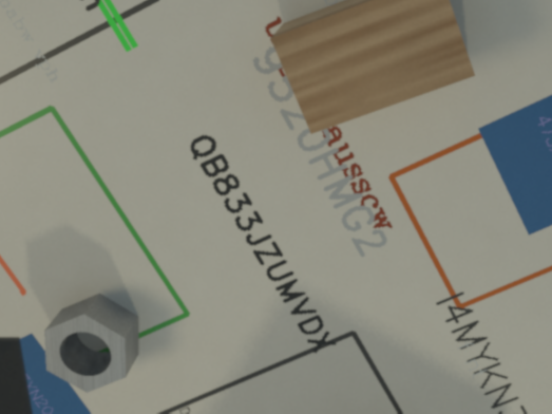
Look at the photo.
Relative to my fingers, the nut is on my left.
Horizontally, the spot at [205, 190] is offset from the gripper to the left.
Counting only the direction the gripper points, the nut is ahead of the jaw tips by 20 centimeters.
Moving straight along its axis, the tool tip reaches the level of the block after 17 centimeters.
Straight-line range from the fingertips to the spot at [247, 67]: 21 centimeters.
